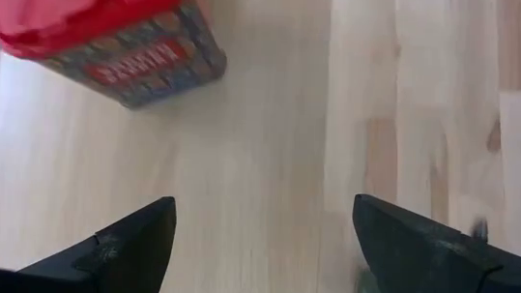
Q: Which direction, left or right, aligns the end effector with the red tin located at (104, 27)?
A: left
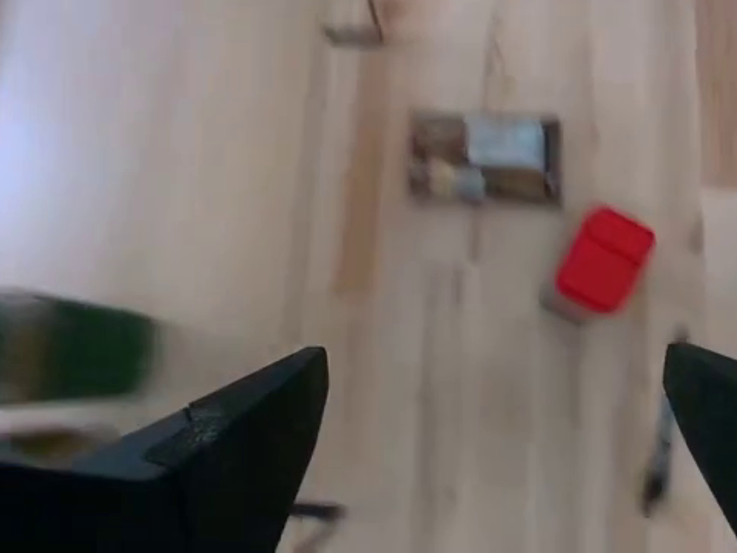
Q: Which direction, left or right, aligns the end effector with the green-lidded jar located at (63, 352)?
A: left
